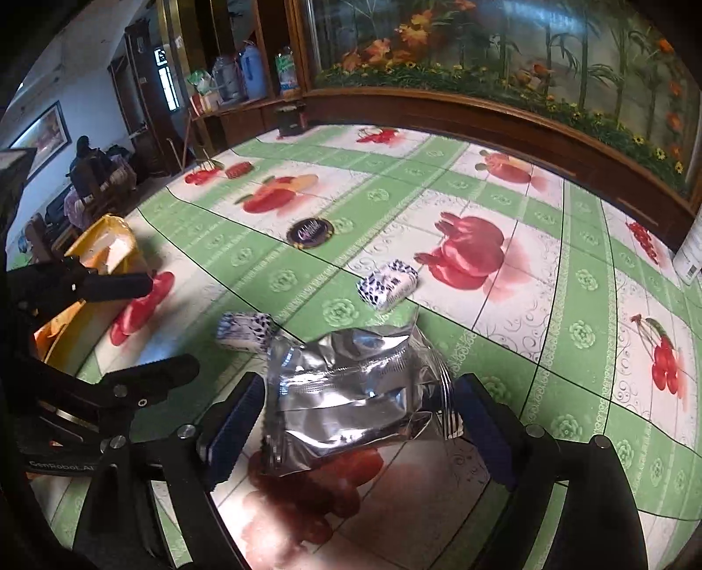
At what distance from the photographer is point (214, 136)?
1.537 meters

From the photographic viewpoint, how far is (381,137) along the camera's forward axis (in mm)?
351

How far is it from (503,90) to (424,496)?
3.705 feet

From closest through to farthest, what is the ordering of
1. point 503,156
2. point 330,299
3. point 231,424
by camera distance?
point 231,424 → point 330,299 → point 503,156

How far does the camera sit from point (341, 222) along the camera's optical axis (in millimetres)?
219

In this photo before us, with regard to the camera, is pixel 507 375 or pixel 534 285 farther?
pixel 534 285

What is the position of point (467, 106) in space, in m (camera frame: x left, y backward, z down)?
(-0.392, -0.725, -0.702)

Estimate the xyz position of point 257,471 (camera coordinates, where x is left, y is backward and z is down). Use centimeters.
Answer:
(4.8, -10.5, 8.2)

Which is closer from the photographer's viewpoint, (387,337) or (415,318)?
(387,337)

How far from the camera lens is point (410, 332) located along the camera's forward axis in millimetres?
117

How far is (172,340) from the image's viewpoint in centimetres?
15.8

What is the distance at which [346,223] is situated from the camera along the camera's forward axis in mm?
217

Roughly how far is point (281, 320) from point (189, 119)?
2301mm

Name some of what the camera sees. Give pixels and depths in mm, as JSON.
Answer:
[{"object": "crumpled silver foil bag", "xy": [356, 395], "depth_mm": 103}]

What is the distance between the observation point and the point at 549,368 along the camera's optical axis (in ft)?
0.407

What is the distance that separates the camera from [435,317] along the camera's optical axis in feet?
0.504

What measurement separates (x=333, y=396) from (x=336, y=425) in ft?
0.041

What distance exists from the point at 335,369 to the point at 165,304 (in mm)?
167
